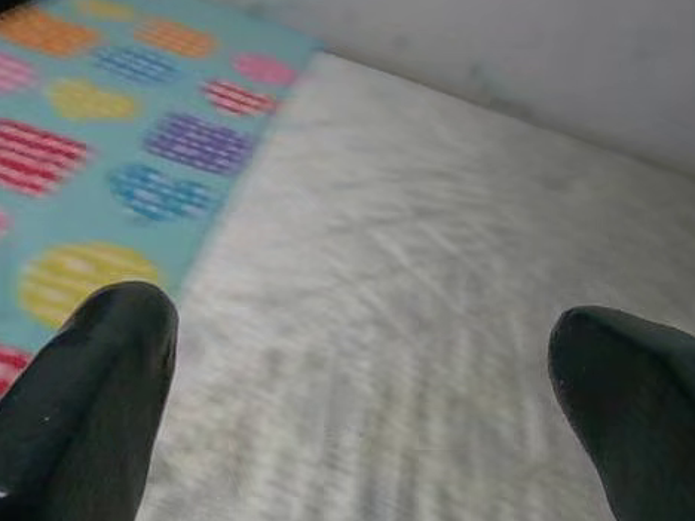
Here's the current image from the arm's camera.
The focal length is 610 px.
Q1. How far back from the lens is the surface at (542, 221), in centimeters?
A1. I'd estimate 99.6 cm.

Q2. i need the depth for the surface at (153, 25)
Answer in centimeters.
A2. Close to 110.7 cm.

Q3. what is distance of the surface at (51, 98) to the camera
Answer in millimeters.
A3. 821 mm, roughly.

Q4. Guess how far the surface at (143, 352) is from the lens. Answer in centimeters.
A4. Roughly 8.2 cm from the viewpoint.

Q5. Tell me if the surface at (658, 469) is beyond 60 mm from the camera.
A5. yes

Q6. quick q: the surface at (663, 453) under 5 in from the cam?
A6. yes

